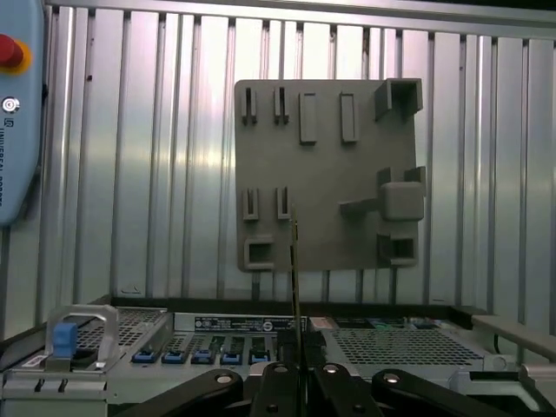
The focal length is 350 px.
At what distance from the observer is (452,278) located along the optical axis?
0.40 m

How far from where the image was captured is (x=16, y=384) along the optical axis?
0.698 ft

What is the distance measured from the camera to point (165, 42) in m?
0.39

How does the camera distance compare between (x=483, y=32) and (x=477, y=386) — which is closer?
(x=477, y=386)

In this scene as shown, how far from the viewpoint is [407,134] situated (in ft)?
1.30

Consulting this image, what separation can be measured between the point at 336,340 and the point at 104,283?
0.26 m

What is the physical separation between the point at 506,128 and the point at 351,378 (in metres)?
0.43

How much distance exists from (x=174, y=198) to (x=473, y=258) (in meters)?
0.36

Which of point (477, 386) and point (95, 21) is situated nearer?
point (477, 386)

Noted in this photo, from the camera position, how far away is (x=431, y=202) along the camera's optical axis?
0.40 meters

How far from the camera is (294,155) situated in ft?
1.27

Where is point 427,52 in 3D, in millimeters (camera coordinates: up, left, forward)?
(194, -182, 410)

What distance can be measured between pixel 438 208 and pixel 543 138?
15.9cm

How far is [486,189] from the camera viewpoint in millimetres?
408

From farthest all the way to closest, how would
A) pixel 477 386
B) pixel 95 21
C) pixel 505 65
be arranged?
pixel 505 65 > pixel 95 21 > pixel 477 386

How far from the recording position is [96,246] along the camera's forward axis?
38.1cm

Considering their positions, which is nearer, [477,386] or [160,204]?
[477,386]

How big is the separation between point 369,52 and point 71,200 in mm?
383

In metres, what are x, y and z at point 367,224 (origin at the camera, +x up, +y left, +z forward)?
(-0.012, -0.103, 0.390)

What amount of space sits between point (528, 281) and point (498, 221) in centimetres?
7.9

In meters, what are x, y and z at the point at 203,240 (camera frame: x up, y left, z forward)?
(-0.030, 0.082, 0.387)

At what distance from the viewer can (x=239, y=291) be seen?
388 mm

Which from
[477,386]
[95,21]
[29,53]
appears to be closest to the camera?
[477,386]
